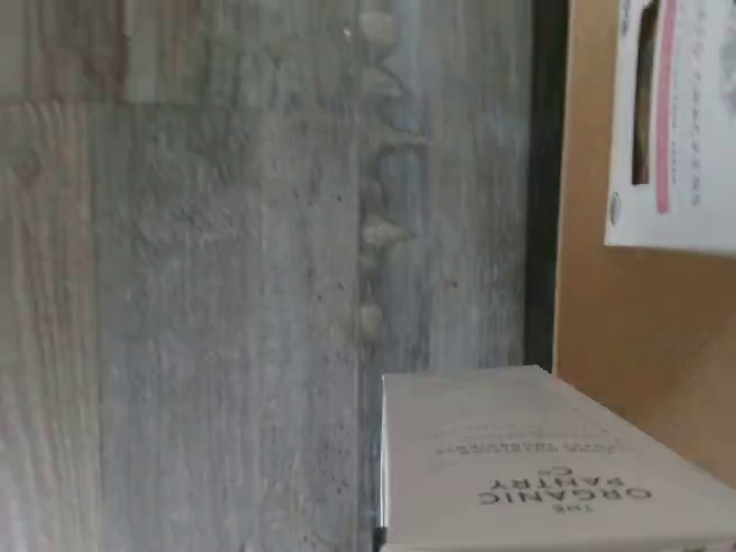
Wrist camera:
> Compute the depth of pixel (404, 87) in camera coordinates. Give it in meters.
About 0.381 meters.
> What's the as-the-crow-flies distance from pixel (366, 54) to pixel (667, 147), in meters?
About 0.183 meters.
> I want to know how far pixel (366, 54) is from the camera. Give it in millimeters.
About 378 millimeters.
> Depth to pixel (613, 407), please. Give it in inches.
About 13.0 inches.
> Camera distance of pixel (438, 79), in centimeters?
About 38.2 centimeters.
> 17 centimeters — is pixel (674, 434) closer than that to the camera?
No.
